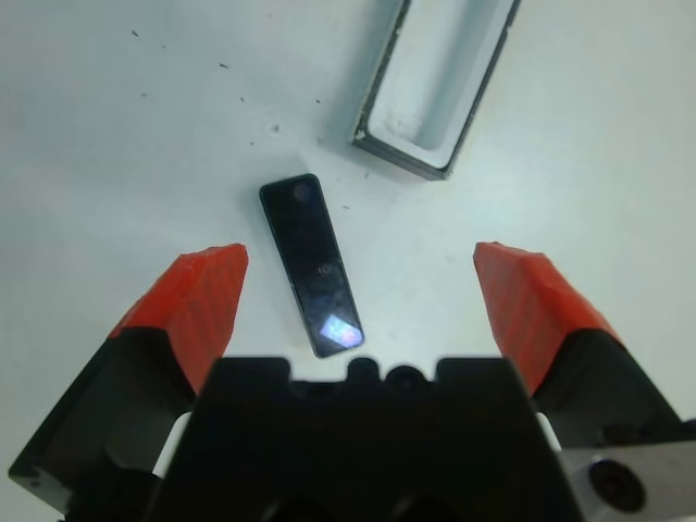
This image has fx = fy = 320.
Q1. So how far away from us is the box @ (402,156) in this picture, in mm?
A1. 144 millimetres

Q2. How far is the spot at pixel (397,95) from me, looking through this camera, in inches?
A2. 6.0 inches

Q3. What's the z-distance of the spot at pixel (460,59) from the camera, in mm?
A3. 147 millimetres

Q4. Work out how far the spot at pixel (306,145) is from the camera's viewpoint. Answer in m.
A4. 0.152 metres

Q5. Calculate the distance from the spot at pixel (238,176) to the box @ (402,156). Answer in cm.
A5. 7.6 centimetres

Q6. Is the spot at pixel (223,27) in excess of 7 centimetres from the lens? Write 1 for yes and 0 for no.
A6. 1

